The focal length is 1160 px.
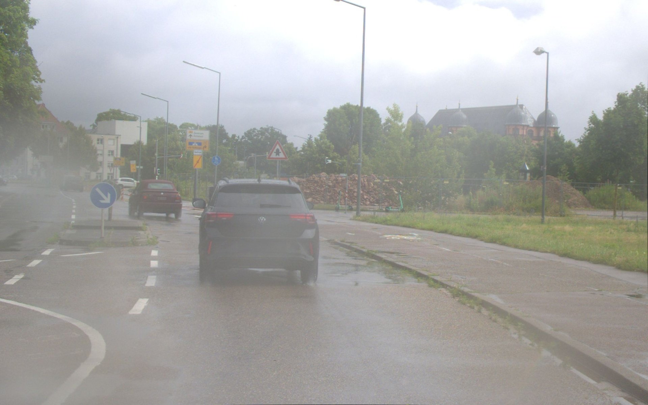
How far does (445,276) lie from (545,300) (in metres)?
3.81

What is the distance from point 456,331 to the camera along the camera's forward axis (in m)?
12.3

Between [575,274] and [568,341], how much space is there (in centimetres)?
897

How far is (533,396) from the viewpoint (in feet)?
27.9

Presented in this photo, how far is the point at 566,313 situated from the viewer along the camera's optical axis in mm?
13642

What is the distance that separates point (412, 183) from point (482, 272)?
161 ft

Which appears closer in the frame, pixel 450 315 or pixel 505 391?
pixel 505 391

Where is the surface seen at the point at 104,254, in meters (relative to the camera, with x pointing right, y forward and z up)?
(-4.36, 23.14, -1.13)

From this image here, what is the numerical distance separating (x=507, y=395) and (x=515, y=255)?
16260 mm

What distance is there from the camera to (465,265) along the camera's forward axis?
21.5m

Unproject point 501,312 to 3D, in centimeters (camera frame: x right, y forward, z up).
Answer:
(216, 1394, -136)

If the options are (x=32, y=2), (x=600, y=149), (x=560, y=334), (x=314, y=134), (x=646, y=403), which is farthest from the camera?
(x=32, y=2)

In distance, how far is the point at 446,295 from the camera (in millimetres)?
16321

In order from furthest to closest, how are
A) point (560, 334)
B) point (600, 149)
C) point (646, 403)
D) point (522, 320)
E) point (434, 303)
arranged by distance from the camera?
1. point (600, 149)
2. point (434, 303)
3. point (522, 320)
4. point (560, 334)
5. point (646, 403)

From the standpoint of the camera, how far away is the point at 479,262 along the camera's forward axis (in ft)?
73.1

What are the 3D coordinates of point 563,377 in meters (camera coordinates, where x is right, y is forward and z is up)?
(1.96, 9.36, -1.44)

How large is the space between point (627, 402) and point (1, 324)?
7.10m

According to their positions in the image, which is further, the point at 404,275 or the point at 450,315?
the point at 404,275

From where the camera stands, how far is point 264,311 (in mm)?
14072

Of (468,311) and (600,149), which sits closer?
(468,311)

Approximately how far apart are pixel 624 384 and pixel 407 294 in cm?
737

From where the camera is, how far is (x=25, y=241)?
25.6 m

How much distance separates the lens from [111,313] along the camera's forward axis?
44.5 feet
